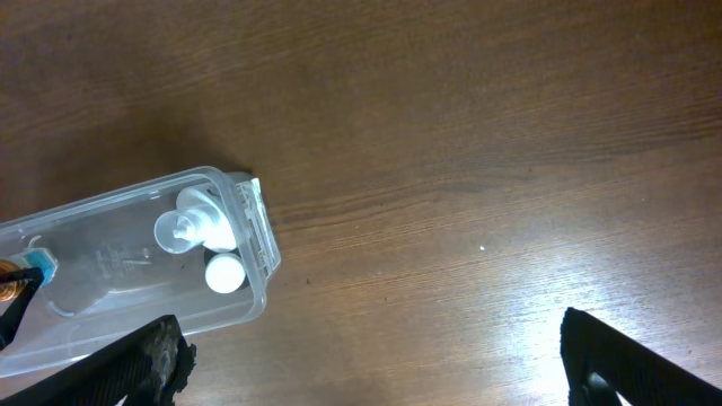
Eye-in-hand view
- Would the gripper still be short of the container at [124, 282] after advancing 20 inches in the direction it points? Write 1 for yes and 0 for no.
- 0
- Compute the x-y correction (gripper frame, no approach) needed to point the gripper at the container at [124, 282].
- left: 0.270 metres and down: 0.186 metres
